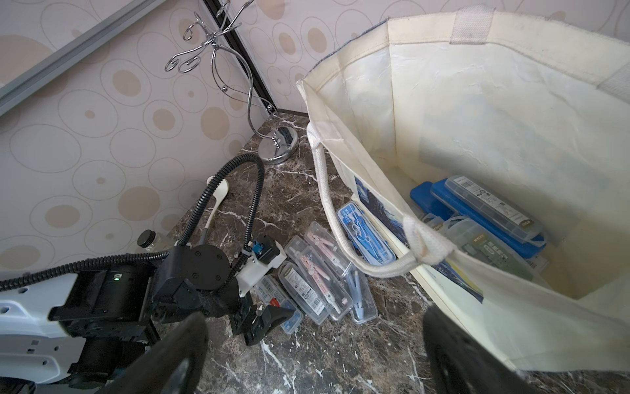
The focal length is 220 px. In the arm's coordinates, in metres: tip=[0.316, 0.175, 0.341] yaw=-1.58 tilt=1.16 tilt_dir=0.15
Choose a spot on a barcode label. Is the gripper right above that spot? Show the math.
Barcode label: pixel (305, 290)
Where the gripper would land: (386, 365)
Offset right in the picture ≈ -0.130 m
Offset up in the picture ≈ 0.109 m
Picture right, in the arm's axes = (cos(yaw), sin(yaw)) = (cos(-1.58), sin(-1.58)) = (-0.009, -1.000)
Picture up, in the arm's axes = (-sin(yaw), cos(yaw)) = (1.000, -0.009)
Move = offset right * picture right + offset up * picture up = -0.130 * (-0.009, -1.000) + 0.109 * (1.000, -0.009) = (0.110, 0.129) m
Target = tip + move = (0.316, 0.175) + (0.110, 0.129) = (0.426, 0.304) m
Length of the move = sqrt(0.110^2 + 0.129^2) = 0.170 m
Lined up (within 0.02 m)? 0.170 >= 0.02, so no
